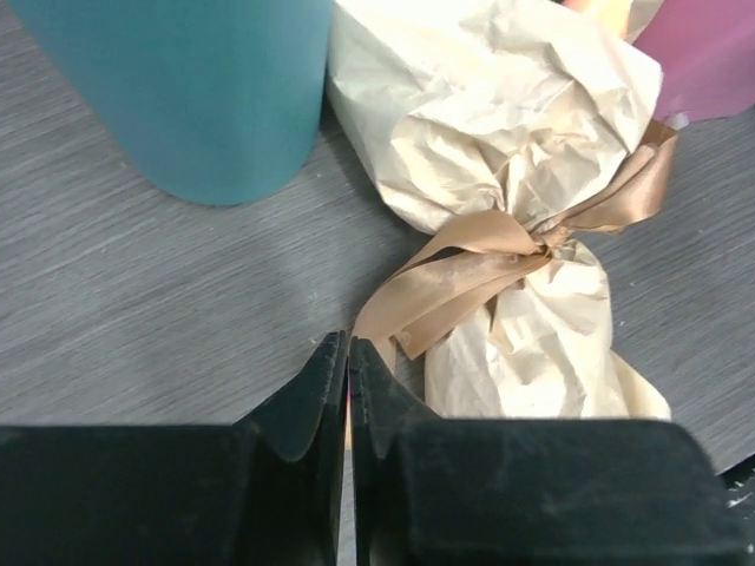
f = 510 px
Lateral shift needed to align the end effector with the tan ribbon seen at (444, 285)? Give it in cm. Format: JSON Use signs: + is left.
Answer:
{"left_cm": -4.2}
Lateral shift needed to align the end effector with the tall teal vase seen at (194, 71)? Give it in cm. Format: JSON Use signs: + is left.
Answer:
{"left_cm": 3.6}
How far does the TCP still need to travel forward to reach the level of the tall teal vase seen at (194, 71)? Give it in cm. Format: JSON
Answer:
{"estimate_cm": 3.6}
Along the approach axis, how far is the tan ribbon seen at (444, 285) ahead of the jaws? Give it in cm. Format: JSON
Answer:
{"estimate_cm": 5.9}
